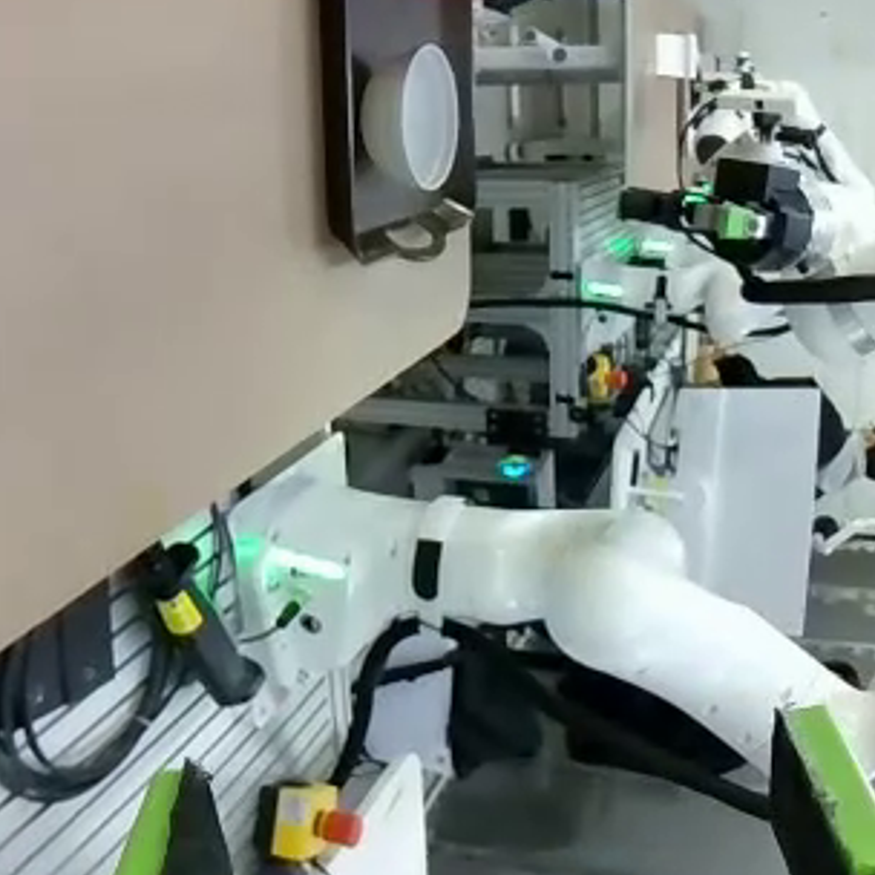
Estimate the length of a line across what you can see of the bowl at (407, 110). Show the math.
Real size ≈ 9.8 cm
Edge pixels: (410, 56), (410, 185)
Apparent size = 185 − 56 = 129 px
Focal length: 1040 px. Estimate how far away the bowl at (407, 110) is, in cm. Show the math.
Distance = focal length × real size / apparent size = 1040 × 9.8 / 129 = 79.0 cm
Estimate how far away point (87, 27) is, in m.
0.488
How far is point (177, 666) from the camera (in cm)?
84.9
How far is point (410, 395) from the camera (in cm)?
263.2
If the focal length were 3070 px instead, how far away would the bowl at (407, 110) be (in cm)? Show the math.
Distance = focal length × real size / apparent size = 3070 × 9.8 / 129 = 233.2 cm
